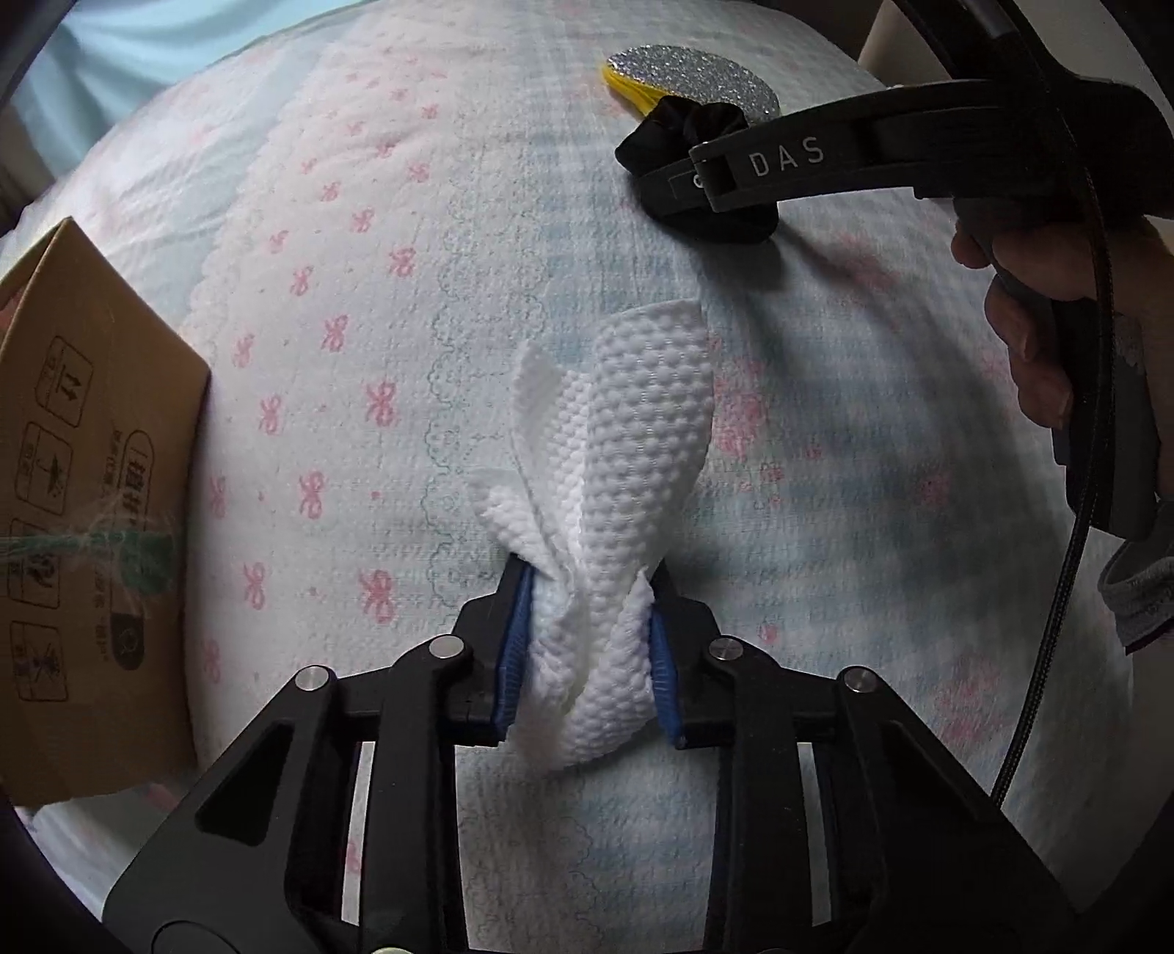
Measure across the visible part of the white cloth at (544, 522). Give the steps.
True span ≈ 4.8 cm
Endpoints: (476, 509), (668, 547)
Span in pixels = √((668 - 476)² + (547 - 509)²) = 196 px
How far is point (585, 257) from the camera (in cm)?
15.3
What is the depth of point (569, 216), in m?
0.160
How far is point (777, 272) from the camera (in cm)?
15.9
